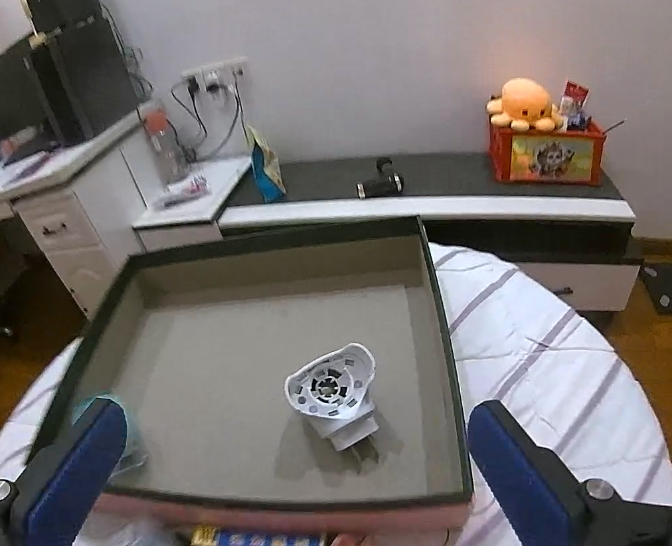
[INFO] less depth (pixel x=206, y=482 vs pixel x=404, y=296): pixel x=206, y=482
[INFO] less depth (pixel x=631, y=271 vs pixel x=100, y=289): pixel x=631, y=271
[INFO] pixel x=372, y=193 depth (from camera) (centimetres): 108.4
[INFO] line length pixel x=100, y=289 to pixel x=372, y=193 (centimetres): 90.4
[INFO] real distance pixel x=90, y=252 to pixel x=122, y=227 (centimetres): 12.8
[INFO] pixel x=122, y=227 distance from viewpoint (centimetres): 113.3
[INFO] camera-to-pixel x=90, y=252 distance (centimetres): 106.7
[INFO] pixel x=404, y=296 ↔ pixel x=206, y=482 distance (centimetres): 21.4
